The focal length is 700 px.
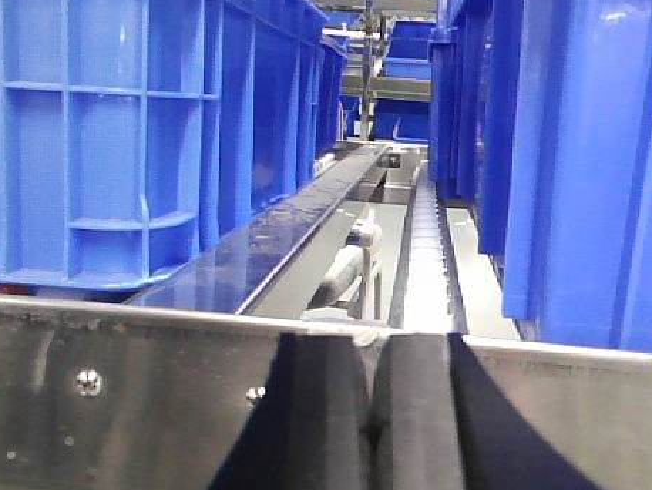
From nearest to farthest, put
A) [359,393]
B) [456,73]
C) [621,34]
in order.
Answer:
1. [359,393]
2. [621,34]
3. [456,73]

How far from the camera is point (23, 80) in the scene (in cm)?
27.8

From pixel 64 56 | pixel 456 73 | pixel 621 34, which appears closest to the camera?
pixel 621 34

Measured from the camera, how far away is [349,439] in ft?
0.280

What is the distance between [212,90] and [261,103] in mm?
104

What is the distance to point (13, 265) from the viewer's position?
0.290 meters

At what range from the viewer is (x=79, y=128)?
28.6cm

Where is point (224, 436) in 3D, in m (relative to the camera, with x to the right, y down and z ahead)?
(-0.033, 0.063, 0.240)

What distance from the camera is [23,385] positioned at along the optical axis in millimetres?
232

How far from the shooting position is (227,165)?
15.24 inches

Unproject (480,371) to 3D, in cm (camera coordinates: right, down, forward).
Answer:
(2.2, 1.8, 10.1)

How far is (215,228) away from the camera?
36.8 cm

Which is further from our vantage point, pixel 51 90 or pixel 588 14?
pixel 51 90

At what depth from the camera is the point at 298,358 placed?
102mm

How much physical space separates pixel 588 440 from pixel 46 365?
6.57 inches

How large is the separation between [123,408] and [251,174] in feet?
0.742

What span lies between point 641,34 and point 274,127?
1.075 feet

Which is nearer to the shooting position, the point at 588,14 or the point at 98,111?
the point at 588,14

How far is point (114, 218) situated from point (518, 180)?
0.553 feet

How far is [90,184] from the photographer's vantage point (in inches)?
11.62

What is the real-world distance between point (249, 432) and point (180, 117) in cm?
25.4

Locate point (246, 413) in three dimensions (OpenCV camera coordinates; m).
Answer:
(-0.024, 0.052, 0.226)

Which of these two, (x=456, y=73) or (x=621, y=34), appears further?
(x=456, y=73)
